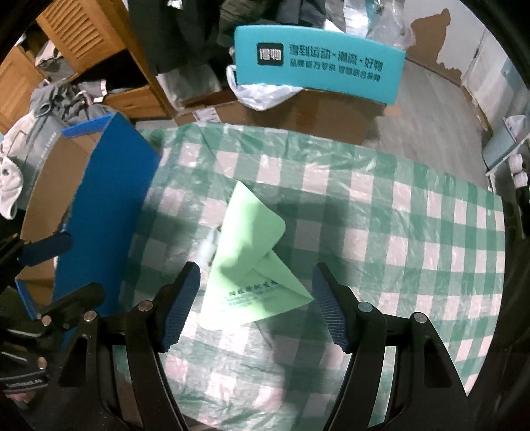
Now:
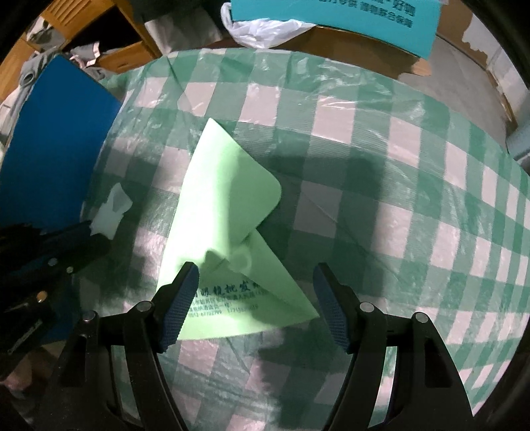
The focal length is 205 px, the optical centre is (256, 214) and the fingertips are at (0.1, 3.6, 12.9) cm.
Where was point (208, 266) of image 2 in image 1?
[242, 274]
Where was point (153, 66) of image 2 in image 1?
[187, 132]
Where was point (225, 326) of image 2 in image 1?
[254, 313]
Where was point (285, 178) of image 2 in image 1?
[287, 218]
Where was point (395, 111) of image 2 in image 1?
[355, 168]
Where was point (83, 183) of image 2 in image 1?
[135, 219]
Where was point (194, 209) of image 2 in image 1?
[231, 239]
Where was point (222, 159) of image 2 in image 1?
[248, 207]
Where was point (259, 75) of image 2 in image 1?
[268, 149]
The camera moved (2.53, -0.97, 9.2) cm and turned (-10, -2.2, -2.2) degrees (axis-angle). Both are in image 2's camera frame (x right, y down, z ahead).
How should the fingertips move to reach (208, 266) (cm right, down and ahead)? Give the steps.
Same point in image 1: (242, 274)
Lens distortion: small
Corrected for the turn = (242, 274) rotated by (10, 2.2, 2.2) degrees = (249, 236)
Disparity in x = 249 − 208 = 41 px
Pixels from centre = 249 − 256 = -7 px
Depth = (focal length × move right − pixels from centre × move ahead) ÷ disparity = (205 × 2.53 − (-7) × 9.2) ÷ 41 = (518.65 − (-64.4)) ÷ 41 = 583.05 ÷ 41 = 14.2 cm
Right of the camera ≈ -3.5 cm
Down from the camera ≈ 3.8 cm
From the fingertips = (right, down, depth) − fingertips = (-3.5, 3.8, 14.2) − (0.1, 3.6, 12.9) = (-3.6, 0.2, 1.3) cm
Between the fingers? maybe
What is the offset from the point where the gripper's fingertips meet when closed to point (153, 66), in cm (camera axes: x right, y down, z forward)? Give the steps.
Same point in image 1: (187, 132)
Lens distortion: too large to triangulate
Estimated depth ≈ 15.3 cm
Right of the camera ≈ -10.9 cm
Down from the camera ≈ -15.5 cm
From the fingertips = (right, down, depth) − fingertips = (-10.9, -15.5, 15.3) − (0.1, 3.6, 12.9) = (-11.0, -19.1, 2.4) cm
Between the fingers? no
